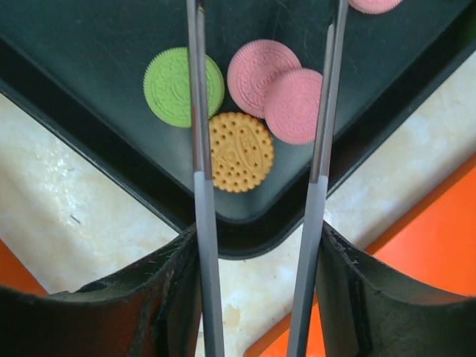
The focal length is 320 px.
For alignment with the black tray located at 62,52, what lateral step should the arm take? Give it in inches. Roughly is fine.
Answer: left by 4 in
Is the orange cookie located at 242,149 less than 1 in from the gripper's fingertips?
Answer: no
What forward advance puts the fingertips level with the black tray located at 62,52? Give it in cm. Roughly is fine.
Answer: approximately 9 cm
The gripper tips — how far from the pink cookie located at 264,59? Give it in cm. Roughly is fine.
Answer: approximately 10 cm
